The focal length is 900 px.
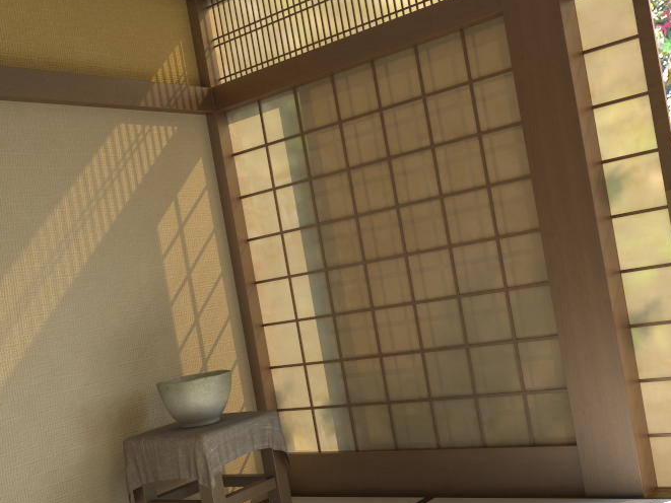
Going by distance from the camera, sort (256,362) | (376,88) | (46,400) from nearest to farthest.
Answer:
(46,400), (376,88), (256,362)

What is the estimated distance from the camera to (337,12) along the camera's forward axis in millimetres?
4743

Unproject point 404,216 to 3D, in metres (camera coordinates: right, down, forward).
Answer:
(0.35, -0.18, 4.60)

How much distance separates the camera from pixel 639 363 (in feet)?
13.4

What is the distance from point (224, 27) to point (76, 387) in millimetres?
2255

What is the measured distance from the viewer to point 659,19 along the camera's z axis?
31.4ft

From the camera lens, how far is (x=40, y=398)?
13.0 ft

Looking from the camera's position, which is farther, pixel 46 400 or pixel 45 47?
pixel 45 47

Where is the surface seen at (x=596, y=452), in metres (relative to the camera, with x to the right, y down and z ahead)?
(1.16, 0.90, 4.01)

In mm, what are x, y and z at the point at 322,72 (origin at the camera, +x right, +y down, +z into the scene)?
(-70, -927, 4718)

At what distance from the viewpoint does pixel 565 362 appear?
4.07 metres

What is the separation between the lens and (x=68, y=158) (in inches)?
171

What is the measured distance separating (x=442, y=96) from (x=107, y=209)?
174 centimetres

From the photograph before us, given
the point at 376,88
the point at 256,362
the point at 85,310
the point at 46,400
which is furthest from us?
the point at 256,362

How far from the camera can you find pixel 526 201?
13.9 ft

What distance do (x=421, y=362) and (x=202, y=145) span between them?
5.76 feet

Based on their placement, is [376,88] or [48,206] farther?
[376,88]

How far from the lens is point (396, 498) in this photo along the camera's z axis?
456 centimetres

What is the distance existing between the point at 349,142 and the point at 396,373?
1.24 m

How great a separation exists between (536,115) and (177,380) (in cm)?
209

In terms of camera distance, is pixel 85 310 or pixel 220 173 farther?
pixel 220 173

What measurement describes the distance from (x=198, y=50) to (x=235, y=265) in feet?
4.10

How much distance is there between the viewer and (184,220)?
16.1 feet
